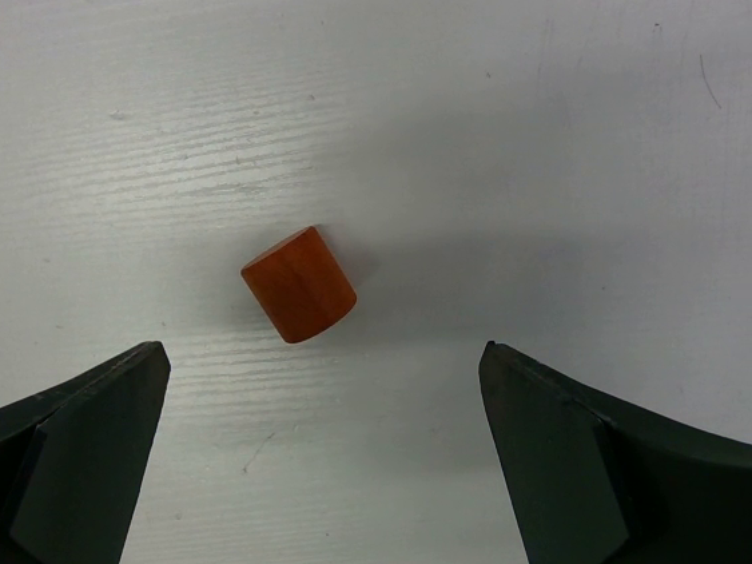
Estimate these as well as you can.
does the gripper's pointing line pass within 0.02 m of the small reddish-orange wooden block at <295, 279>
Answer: yes
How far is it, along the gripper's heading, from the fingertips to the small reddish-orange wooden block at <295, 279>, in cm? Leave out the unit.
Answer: 3
